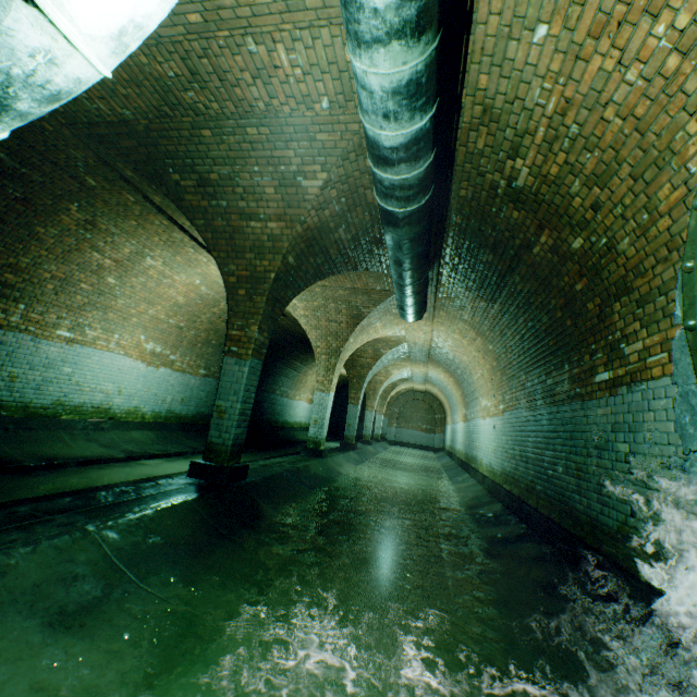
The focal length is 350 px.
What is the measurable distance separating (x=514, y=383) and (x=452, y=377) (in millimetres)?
8723

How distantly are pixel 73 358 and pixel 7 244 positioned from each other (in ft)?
8.69

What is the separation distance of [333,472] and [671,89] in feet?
28.7

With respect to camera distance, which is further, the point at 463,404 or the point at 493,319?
the point at 463,404

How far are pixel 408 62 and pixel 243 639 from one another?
13.4 feet

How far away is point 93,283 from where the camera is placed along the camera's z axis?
25.4 feet

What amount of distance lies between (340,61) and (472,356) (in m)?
8.97

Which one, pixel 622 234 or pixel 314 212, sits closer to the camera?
pixel 622 234

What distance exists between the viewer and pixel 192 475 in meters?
5.03

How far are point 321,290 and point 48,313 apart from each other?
584 cm

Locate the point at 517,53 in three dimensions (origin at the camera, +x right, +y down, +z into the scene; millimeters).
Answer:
(1385, -2409, 2850)

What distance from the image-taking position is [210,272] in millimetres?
8898

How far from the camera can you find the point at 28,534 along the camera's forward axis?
252 centimetres

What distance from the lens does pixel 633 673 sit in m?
2.22

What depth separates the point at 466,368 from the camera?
40.7ft

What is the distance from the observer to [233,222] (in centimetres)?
519

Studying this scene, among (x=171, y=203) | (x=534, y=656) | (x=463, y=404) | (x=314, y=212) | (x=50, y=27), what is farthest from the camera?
(x=463, y=404)

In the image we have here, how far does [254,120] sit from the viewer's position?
13.3ft

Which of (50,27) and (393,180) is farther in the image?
(393,180)

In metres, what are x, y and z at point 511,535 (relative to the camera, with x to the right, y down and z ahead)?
(2.42, 2.77, 5.17)

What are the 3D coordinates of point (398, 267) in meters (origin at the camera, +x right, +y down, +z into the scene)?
(0.73, -1.19, 5.12)

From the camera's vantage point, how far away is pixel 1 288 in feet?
20.7

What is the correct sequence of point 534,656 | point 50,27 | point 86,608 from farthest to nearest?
point 534,656 → point 86,608 → point 50,27
